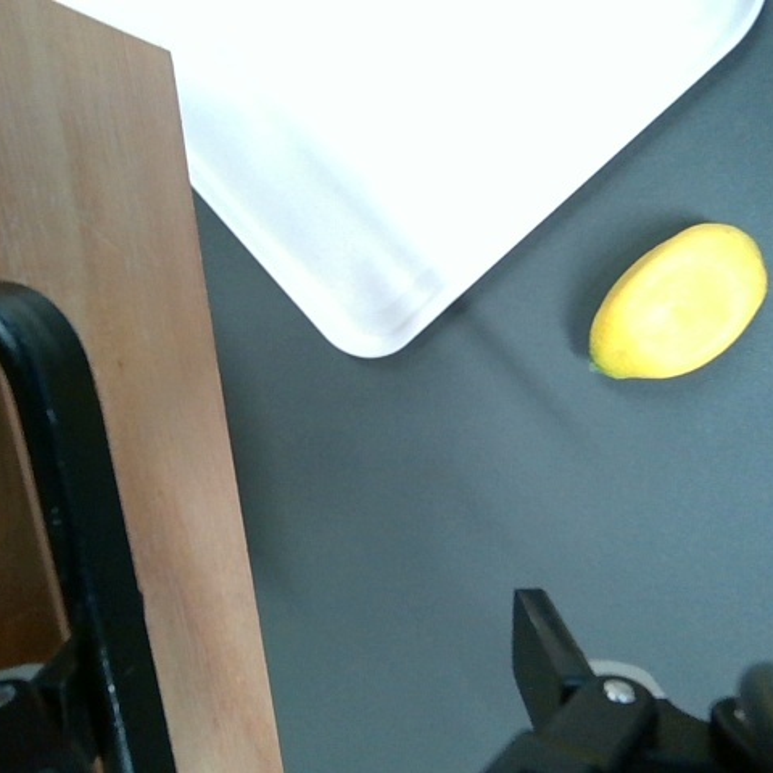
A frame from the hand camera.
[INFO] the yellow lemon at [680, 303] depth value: 27.4 cm
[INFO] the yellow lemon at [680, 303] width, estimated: 5.7 cm
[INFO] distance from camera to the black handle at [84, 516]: 11.1 cm
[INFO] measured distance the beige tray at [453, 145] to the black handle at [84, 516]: 27.5 cm
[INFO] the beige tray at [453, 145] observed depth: 32.1 cm
